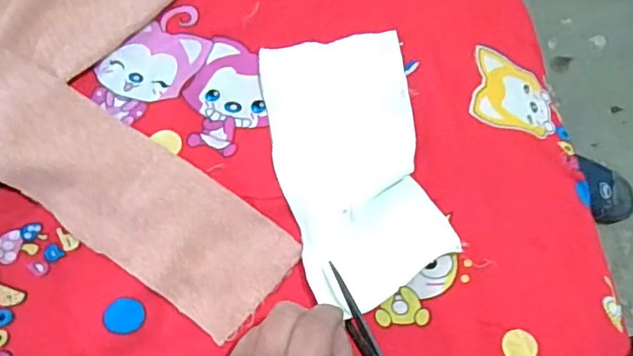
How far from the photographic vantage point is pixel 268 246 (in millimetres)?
387

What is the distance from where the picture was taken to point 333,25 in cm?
42.1

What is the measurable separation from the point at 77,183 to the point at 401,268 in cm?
22.8

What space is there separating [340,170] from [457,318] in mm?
126

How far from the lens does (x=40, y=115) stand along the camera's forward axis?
0.391 metres

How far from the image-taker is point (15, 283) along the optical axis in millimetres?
376

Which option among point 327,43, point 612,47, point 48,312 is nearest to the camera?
point 48,312

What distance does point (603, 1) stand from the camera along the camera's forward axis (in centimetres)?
100.6

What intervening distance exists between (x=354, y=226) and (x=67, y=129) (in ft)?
0.695

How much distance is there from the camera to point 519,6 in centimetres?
47.8

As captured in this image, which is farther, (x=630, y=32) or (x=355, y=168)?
(x=630, y=32)

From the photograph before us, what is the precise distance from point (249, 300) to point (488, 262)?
0.538 ft

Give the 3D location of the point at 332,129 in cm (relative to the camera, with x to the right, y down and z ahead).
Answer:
(1.1, -3.4, 39.7)

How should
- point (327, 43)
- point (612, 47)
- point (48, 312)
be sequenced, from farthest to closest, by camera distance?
point (612, 47), point (327, 43), point (48, 312)

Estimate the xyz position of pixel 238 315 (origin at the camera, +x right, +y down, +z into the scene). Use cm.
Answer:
(-5.2, 9.2, 36.9)

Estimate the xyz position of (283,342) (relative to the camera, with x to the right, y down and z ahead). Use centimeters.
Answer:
(-1.8, 9.0, 30.0)

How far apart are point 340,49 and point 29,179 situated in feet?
0.775

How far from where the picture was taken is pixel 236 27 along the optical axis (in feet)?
1.381

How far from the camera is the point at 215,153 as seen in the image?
396 mm

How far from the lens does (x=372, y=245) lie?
1.219 feet

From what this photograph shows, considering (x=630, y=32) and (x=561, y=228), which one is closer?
(x=561, y=228)

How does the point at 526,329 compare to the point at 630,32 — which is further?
the point at 630,32

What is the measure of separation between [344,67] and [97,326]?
24.8cm
